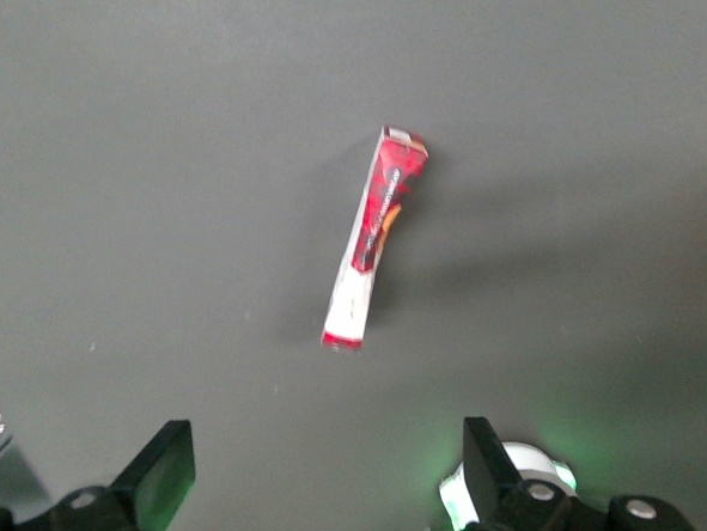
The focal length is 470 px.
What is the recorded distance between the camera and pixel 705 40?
44.4 centimetres

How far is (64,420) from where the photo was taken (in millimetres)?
641

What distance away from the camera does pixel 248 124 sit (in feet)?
1.60

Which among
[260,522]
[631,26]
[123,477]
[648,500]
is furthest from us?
[260,522]

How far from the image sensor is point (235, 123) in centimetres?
48.8

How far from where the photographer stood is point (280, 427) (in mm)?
635

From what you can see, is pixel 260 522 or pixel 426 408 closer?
pixel 426 408

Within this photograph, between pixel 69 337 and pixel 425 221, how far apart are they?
47.0 cm

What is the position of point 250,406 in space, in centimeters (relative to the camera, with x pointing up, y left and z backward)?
(-19.0, 13.8, -62.3)

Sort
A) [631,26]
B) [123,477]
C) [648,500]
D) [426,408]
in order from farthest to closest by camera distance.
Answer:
1. [426,408]
2. [631,26]
3. [123,477]
4. [648,500]

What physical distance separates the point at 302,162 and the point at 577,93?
0.949 feet

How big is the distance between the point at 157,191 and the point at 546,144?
16.66 inches

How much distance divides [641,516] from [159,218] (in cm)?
52.9

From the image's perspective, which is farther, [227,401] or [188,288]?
[227,401]

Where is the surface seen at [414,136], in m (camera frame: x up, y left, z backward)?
(0.134, -0.064, -0.485)

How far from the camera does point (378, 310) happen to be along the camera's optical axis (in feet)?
1.85

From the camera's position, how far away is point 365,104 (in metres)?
0.48

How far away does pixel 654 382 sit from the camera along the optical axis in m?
0.59

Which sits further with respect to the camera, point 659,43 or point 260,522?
point 260,522

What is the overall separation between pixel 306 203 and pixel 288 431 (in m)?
0.32

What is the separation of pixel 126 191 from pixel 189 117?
4.48 inches

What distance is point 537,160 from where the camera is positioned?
1.611ft

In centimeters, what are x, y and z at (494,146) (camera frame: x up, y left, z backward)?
(12.5, -14.9, -48.7)
